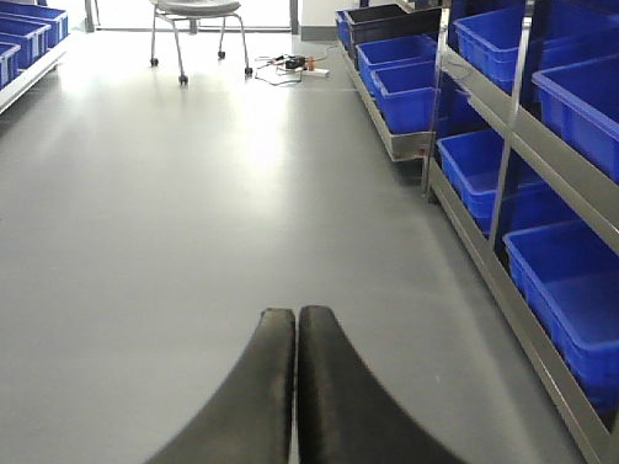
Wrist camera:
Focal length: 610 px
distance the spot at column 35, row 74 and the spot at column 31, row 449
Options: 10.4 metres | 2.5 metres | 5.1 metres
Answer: 2.5 metres
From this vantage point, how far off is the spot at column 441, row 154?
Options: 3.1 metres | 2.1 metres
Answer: 2.1 metres
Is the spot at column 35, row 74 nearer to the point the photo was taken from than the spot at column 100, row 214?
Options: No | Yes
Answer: No
